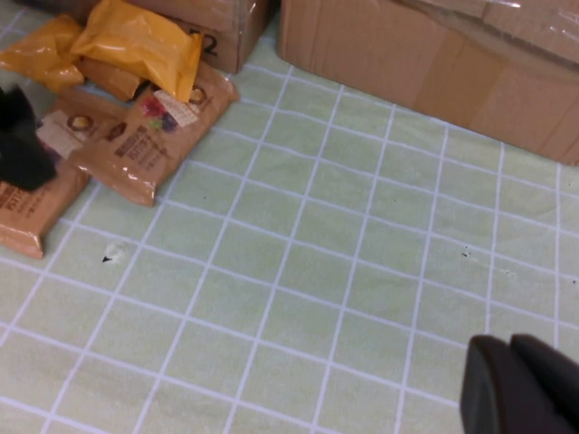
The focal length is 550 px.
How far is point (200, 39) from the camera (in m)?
0.451
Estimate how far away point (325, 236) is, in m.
0.410
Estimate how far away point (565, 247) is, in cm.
43.3
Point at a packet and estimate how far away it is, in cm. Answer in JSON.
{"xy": [128, 36], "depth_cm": 42.4}
